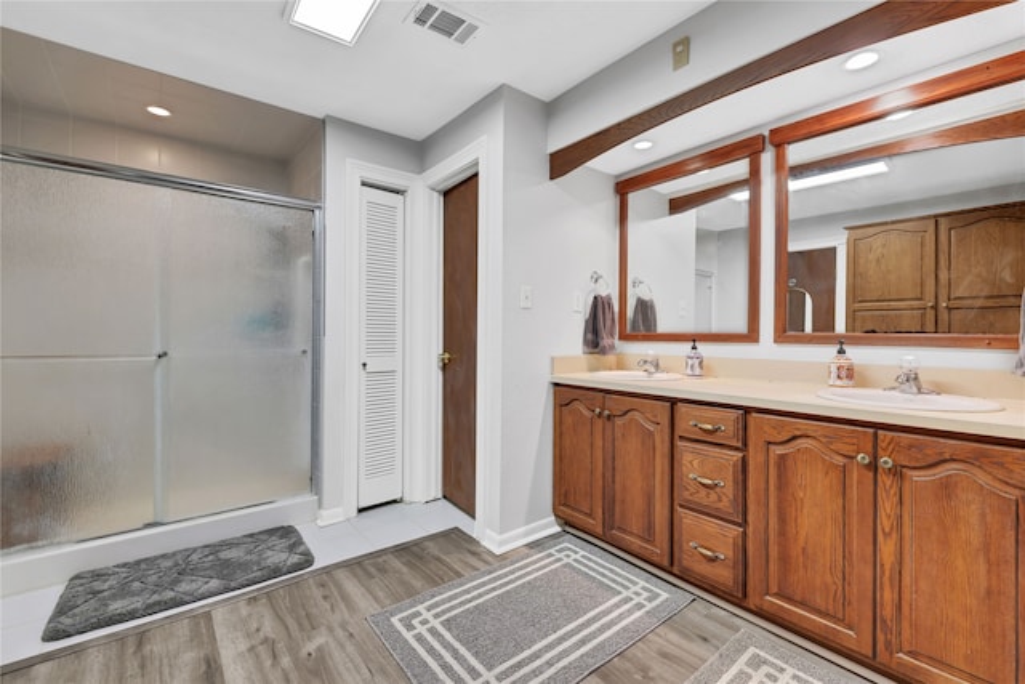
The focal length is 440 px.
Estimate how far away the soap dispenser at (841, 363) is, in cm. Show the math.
Opposite edges: (841, 339), (841, 387)
Physical size ≈ 19.1 cm
Apparent size = 387 - 339 = 48 px
Depth = focal length × physical size / apparent size = 440 × 19.1 / 48 = 175.1 cm
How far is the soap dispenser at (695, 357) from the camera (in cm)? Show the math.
Opposite edges: (694, 338), (694, 377)
Physical size ≈ 20.2 cm
Apparent size = 377 - 338 = 39 px
Depth = focal length × physical size / apparent size = 440 × 20.2 / 39 = 227.9 cm
